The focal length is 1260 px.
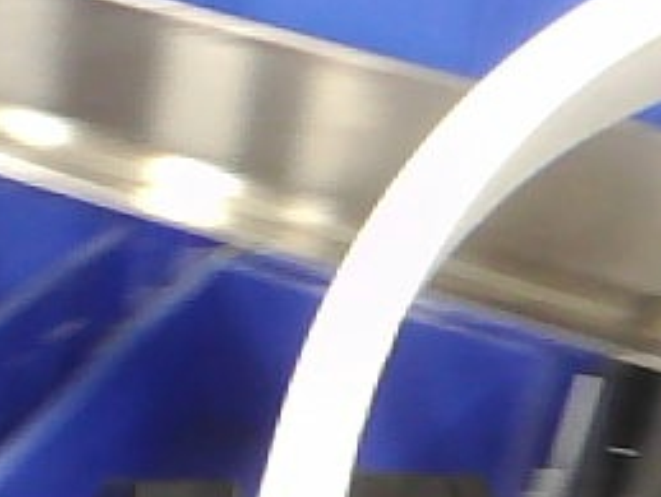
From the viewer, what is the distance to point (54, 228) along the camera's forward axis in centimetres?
122.0

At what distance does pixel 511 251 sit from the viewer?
1.910ft

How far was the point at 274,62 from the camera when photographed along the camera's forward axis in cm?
56.3

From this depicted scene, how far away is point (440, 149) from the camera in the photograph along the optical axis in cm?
12.8

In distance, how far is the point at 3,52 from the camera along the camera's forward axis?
61.5cm

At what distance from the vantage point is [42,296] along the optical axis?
1.139 metres

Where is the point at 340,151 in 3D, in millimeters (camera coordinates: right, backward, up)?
(5, -568, 44)

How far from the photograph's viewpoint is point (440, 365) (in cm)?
105.1

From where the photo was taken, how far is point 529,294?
23.36 inches

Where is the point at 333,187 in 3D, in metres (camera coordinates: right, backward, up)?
(0.001, -0.575, 0.028)

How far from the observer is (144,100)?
598 millimetres

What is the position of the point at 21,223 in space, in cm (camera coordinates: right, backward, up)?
(-30.1, -122.1, 2.5)

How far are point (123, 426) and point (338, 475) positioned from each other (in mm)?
1015
